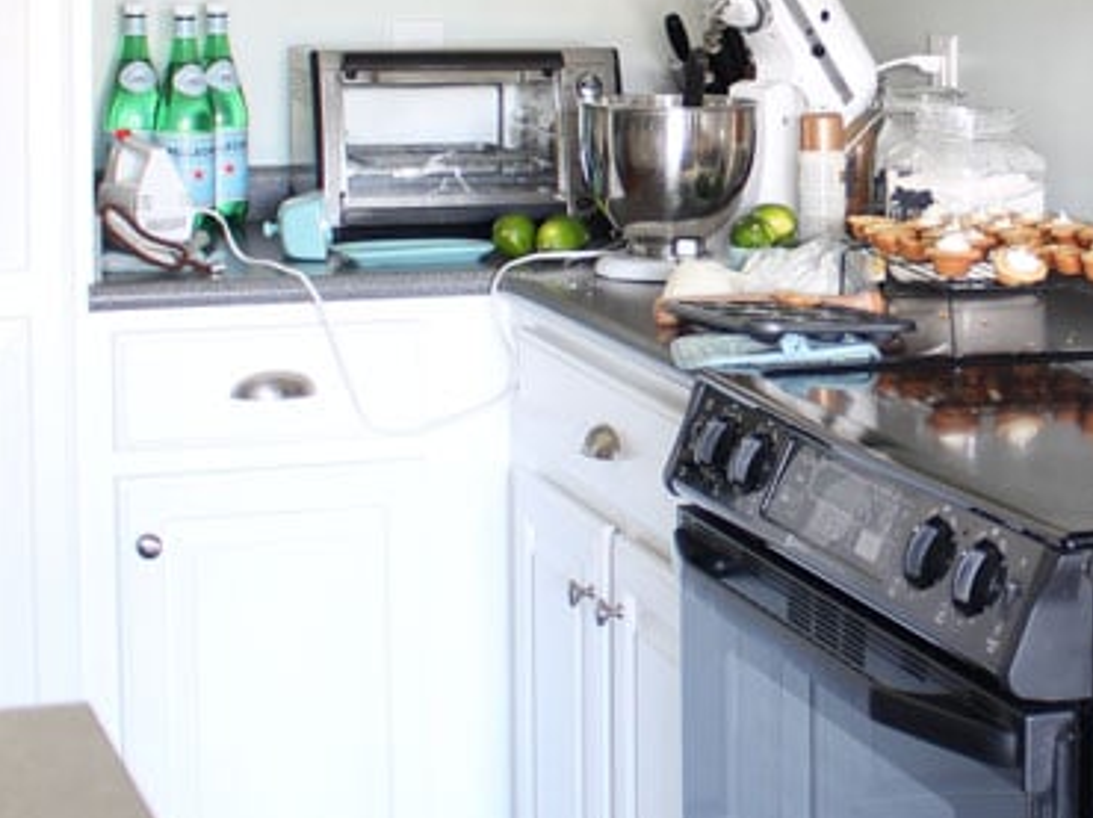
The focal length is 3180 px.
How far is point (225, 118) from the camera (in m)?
4.14
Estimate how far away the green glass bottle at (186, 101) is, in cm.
412.1
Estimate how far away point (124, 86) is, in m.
4.15
